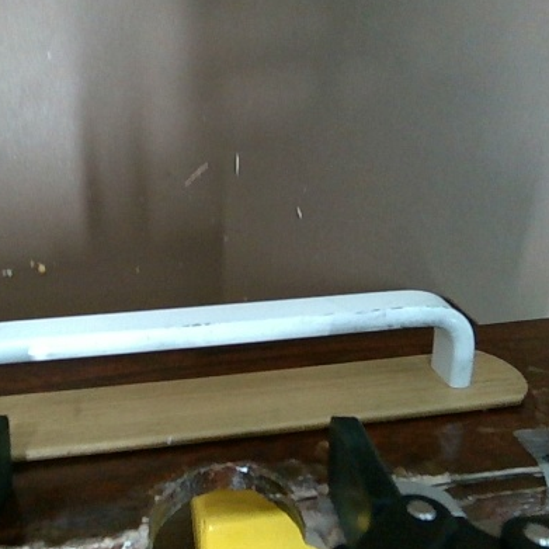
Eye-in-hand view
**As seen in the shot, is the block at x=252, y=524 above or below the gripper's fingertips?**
below

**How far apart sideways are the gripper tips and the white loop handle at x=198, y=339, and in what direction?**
0.01 m to the right

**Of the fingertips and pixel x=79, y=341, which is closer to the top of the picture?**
pixel x=79, y=341

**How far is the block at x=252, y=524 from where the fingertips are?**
0.04 m

